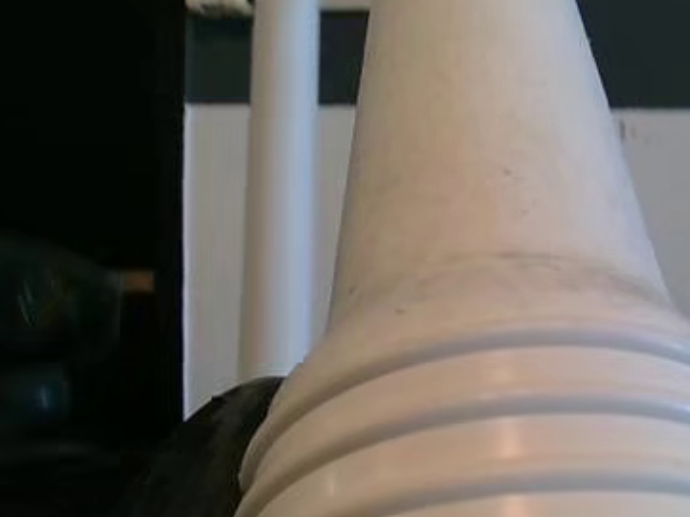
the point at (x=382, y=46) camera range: 10 centimetres
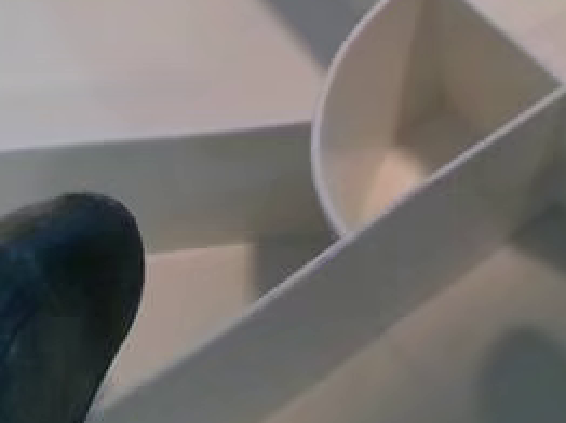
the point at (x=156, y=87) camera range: 18 centimetres
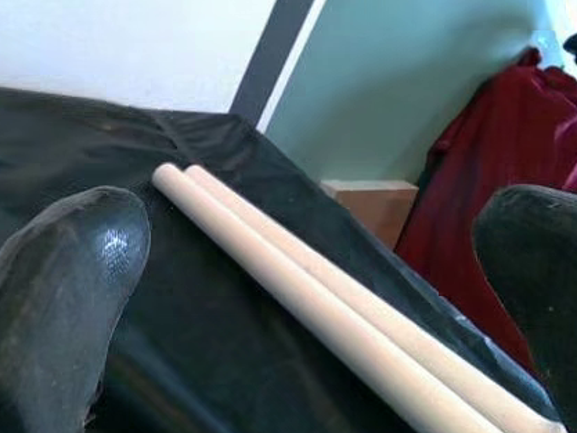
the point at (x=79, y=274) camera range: 7 centimetres
